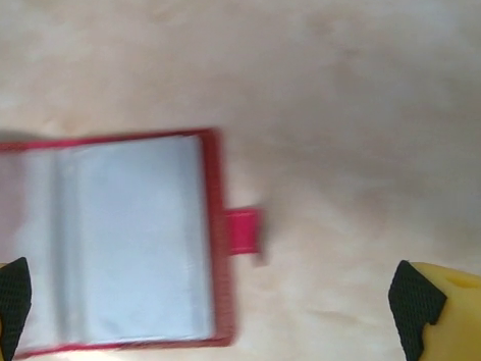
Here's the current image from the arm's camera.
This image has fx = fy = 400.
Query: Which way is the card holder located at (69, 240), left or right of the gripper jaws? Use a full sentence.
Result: Compared with the jaws, the card holder is off to the left.
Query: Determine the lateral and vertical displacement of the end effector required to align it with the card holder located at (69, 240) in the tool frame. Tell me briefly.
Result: It's 67 mm left and 60 mm down.
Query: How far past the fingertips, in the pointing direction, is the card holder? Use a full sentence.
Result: Projected onto the approach axis, the distance from the fingertips to the card holder comes to 84 mm.
